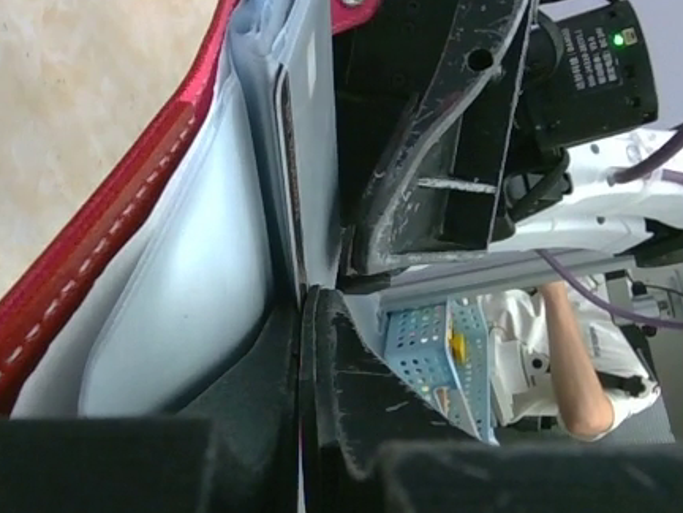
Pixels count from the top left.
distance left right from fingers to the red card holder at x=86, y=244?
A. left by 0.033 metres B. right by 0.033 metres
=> A
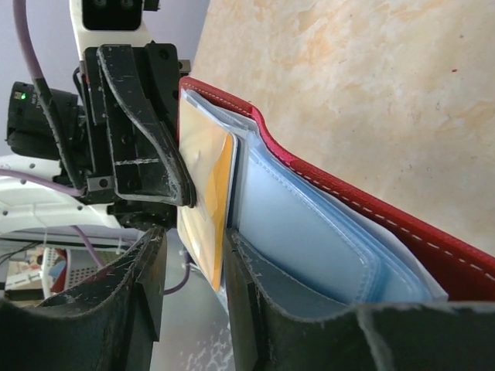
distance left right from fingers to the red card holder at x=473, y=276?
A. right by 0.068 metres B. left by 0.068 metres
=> A
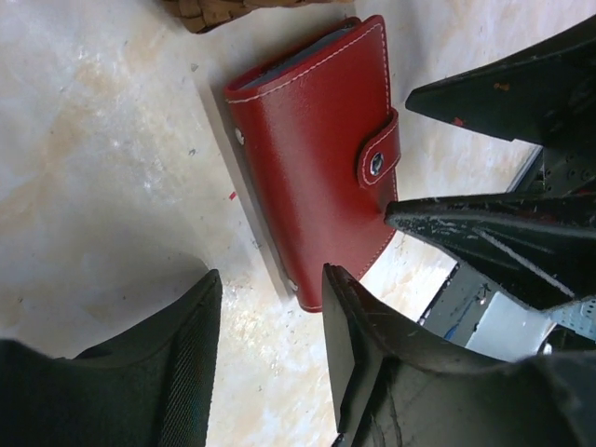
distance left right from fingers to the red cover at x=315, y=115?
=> right by 0.013 metres
